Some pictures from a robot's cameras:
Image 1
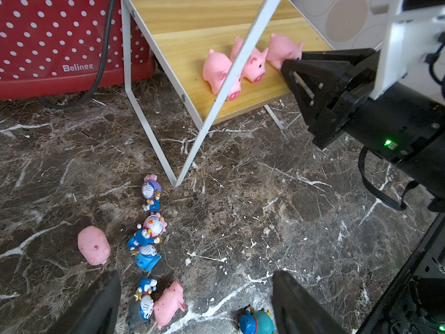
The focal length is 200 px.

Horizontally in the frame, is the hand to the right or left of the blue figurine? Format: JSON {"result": "right"}
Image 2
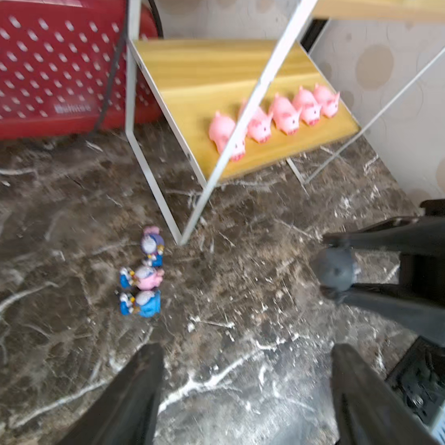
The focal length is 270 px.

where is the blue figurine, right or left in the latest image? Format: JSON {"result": "left"}
